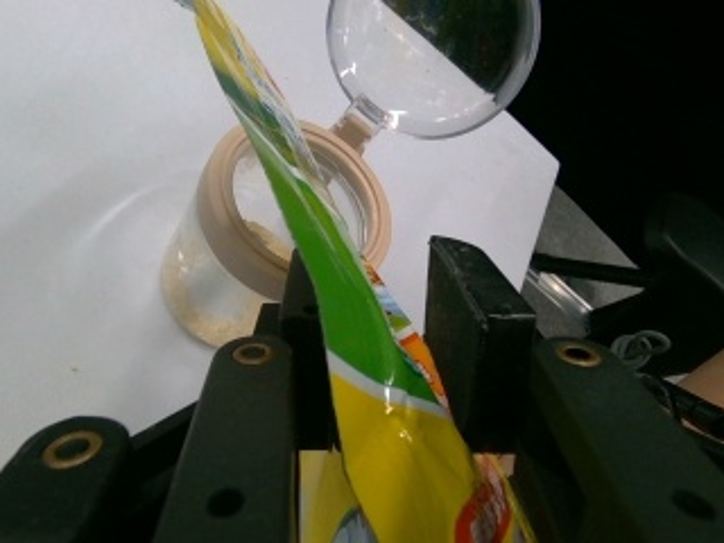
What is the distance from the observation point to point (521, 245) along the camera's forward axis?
0.406m

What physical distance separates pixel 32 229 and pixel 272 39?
0.713 ft

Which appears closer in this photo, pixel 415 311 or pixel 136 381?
pixel 136 381

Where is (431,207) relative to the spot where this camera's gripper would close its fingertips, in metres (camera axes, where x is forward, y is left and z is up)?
(0.258, -0.047, 0.050)

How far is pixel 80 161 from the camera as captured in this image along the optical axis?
0.249 metres

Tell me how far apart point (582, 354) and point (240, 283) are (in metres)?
0.140

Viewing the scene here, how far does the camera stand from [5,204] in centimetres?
22.3

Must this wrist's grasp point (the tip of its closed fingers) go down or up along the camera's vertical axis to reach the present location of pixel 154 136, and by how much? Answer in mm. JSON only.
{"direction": "up", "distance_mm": 80}

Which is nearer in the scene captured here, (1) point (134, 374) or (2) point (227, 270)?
(2) point (227, 270)

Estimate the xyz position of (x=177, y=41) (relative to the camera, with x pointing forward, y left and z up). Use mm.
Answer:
(310, 119, 148)

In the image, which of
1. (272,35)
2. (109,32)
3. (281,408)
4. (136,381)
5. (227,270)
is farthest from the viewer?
(272,35)

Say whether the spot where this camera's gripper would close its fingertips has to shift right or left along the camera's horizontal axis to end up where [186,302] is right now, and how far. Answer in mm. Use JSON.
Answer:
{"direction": "left", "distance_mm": 92}

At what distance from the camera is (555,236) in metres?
1.554

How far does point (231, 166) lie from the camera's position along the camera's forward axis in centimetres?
18.4

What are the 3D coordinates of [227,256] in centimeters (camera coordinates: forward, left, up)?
(17.9, 5.0, 0.5)

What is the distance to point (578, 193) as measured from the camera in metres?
1.323

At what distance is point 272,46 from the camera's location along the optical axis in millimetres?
351

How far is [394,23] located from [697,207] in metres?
0.340

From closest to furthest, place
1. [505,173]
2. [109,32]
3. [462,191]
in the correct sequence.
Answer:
1. [109,32]
2. [462,191]
3. [505,173]

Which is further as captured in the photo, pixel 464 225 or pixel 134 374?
pixel 464 225

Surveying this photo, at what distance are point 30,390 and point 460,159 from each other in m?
0.335

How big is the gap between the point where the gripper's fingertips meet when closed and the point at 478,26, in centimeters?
12.4

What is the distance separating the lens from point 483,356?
0.075 meters

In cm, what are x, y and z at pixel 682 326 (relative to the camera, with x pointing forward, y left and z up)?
(41.8, -26.4, -4.6)

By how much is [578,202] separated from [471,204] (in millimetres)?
1066

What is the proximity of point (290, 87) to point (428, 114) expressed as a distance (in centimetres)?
17.4

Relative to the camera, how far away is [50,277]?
221 millimetres
